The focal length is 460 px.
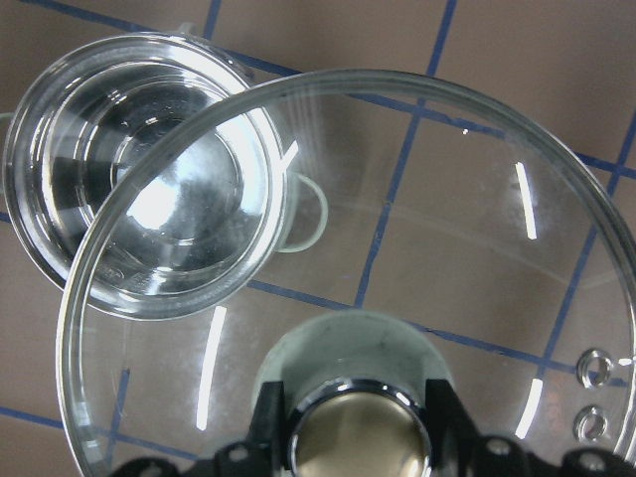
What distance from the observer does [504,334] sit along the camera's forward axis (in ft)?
1.784

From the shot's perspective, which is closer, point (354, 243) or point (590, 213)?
point (590, 213)

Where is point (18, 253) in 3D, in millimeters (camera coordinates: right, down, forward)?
(-346, 18, 528)

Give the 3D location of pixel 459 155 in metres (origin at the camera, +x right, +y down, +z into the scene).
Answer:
(0.153, -0.091, 0.509)

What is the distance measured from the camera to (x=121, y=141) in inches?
18.35

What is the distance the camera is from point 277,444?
0.135m

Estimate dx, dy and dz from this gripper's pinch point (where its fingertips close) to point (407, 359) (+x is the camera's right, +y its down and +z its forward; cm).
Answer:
(1.9, -1.6, 0.1)

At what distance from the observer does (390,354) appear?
16.1cm

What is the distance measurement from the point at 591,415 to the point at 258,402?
0.551 ft

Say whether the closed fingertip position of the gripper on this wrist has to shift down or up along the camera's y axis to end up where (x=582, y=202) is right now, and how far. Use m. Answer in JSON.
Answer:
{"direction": "up", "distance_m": 0.073}

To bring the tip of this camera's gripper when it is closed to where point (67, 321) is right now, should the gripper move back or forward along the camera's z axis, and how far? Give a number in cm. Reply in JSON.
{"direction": "forward", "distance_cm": 3.1}

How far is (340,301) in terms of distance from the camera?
21.12 inches

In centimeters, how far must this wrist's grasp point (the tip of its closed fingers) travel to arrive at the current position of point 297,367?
2.4

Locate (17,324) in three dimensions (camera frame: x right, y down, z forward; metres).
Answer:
(-0.357, 0.101, 0.542)

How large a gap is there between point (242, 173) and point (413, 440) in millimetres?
379

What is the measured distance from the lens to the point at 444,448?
0.435 ft

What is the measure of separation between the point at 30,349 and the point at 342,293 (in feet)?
1.236

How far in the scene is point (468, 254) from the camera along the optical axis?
20.79 inches

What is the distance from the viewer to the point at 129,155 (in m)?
0.472

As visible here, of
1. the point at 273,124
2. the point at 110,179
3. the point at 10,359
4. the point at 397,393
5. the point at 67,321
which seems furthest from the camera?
the point at 10,359

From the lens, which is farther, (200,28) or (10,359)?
(10,359)

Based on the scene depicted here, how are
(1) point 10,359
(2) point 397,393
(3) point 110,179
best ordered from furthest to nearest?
(1) point 10,359 → (3) point 110,179 → (2) point 397,393

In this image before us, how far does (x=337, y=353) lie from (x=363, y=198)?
0.368m

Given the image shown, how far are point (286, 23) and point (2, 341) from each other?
0.493 meters

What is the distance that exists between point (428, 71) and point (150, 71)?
283 millimetres

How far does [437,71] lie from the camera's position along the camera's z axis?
0.497 meters
